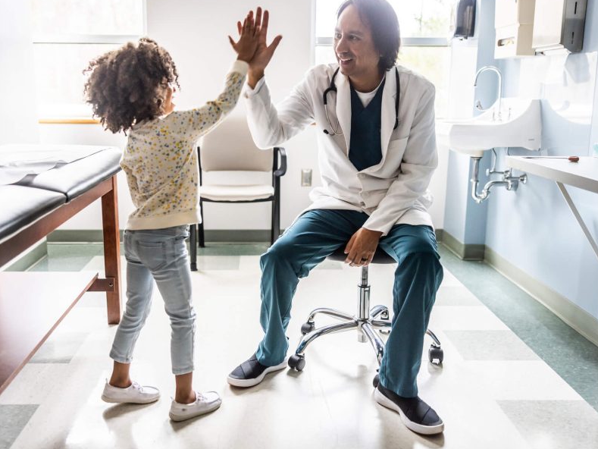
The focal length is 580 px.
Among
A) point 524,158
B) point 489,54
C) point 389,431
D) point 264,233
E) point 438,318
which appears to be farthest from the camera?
point 264,233

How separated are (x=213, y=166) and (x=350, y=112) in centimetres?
162

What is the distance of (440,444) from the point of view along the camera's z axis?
1539mm

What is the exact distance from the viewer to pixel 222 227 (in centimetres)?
366

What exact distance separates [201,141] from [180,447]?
213 centimetres

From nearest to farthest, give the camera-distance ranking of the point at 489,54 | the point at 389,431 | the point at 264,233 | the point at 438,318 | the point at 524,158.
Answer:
the point at 389,431 → the point at 524,158 → the point at 438,318 → the point at 489,54 → the point at 264,233

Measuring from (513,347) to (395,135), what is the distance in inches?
36.6

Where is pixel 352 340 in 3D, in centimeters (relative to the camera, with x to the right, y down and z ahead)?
(20, 43, 216)

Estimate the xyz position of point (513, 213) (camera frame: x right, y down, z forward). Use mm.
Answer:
(1062, -56, 2927)

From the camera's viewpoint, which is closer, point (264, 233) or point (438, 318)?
point (438, 318)

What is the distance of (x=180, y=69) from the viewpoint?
3436 mm

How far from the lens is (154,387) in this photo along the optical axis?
1.72m

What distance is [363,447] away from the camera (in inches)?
59.4

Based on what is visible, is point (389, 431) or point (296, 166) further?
point (296, 166)

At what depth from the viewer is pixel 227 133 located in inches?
131

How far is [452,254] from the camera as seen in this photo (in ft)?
11.3

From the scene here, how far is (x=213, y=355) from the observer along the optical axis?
2.02 m

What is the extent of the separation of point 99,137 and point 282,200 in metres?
1.19

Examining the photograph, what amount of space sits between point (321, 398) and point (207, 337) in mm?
589

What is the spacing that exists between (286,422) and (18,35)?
2.52 m

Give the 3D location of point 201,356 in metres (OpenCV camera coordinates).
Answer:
(-0.34, 0.46, 2.00)

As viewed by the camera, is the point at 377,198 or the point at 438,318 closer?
the point at 377,198

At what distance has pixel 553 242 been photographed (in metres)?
2.55
